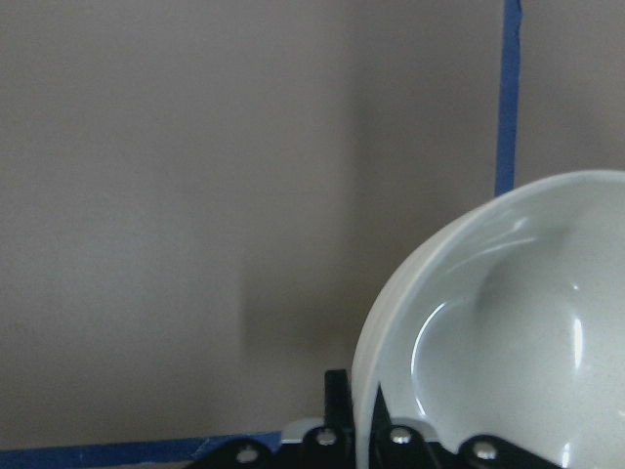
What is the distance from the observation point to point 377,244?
0.204 meters

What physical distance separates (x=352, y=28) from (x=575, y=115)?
114 mm

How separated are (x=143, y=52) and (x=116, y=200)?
0.195 ft

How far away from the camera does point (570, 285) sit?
0.189 meters

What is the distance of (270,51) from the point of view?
187 mm

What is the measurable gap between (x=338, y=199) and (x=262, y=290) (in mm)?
51

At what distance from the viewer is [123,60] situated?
178mm

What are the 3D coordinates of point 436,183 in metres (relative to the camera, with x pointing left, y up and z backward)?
(-0.052, 0.023, -0.207)

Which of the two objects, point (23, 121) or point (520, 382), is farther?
point (520, 382)

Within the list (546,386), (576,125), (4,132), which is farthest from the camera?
(576,125)

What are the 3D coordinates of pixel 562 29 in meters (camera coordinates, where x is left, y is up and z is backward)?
(-0.112, 0.094, -0.210)

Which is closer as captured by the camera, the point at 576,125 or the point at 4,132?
the point at 4,132

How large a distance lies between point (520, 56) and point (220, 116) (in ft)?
0.450

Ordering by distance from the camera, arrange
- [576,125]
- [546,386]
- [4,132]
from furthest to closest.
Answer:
[576,125], [546,386], [4,132]

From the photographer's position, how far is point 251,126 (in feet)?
0.620

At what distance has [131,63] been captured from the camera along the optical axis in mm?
178

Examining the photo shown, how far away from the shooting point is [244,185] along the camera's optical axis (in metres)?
0.191

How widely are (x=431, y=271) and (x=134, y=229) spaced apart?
0.387ft

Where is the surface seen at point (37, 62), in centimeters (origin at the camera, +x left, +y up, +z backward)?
(10.7, 6.5, -17.2)

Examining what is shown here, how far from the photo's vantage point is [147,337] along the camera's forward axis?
191mm

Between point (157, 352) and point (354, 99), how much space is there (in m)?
0.136

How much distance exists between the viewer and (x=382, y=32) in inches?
7.65
